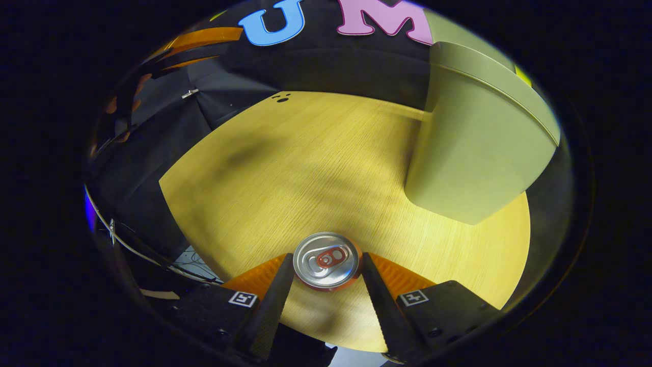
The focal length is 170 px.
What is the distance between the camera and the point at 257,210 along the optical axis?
275mm

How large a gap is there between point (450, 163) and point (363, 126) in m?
0.305

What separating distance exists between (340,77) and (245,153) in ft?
1.519

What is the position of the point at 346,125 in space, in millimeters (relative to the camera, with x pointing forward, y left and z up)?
(412, -55, 197)

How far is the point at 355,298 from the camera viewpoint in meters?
0.164

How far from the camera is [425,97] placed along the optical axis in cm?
38.4

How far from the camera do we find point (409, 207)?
24.3 cm

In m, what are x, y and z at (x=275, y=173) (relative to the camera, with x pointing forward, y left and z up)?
(0.326, 0.104, 0.037)

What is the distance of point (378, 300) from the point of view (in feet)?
0.257

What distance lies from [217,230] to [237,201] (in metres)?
0.079

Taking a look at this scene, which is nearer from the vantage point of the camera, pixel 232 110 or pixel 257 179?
pixel 257 179

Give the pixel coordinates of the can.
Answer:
(327, 260)

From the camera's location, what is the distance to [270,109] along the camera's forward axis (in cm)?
54.8

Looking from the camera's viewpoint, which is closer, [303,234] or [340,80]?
[303,234]

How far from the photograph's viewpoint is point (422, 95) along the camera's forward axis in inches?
15.19

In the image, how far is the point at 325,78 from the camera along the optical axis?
0.511 meters

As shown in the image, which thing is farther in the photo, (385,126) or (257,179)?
(385,126)

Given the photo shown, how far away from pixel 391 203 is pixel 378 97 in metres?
0.496
